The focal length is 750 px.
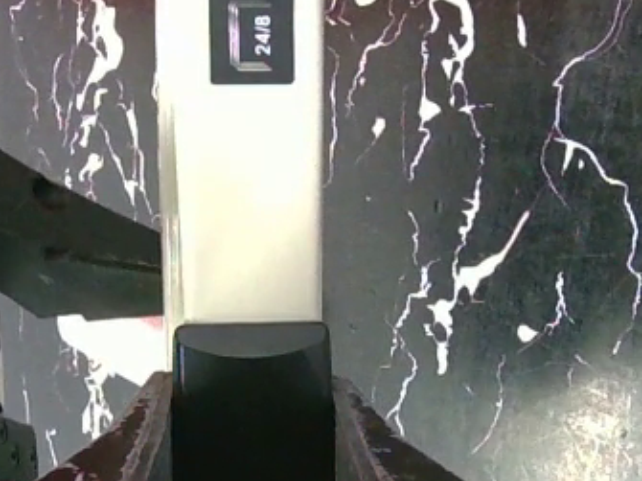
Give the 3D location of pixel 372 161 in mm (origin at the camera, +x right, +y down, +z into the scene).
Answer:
(19, -28, 282)

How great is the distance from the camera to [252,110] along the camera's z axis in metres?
0.117

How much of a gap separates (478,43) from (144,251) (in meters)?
0.135

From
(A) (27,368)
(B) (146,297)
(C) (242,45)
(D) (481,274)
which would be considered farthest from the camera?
(A) (27,368)

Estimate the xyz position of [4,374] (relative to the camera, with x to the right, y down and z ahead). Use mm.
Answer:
(-206, 87, 471)

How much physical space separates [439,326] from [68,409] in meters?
0.257

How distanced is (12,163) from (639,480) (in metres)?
0.196

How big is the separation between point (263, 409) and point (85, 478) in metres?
0.035

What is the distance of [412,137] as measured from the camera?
27.1cm

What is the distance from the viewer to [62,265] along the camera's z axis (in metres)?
0.170

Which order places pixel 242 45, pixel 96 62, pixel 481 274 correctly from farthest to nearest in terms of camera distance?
pixel 96 62
pixel 481 274
pixel 242 45

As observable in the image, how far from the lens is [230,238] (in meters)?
0.119

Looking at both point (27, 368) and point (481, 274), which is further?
point (27, 368)

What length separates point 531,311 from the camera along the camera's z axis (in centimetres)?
24.6

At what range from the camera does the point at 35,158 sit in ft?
1.413

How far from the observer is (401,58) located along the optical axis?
0.893 ft

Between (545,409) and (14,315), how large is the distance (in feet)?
1.122

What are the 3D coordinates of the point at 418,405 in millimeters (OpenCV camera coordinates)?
(35, 60, 274)

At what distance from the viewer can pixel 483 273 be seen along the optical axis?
25.5 cm

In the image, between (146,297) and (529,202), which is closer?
(146,297)

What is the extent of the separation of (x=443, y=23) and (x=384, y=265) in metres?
0.086

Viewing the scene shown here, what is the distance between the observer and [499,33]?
0.249 metres

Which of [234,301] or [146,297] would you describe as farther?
[146,297]
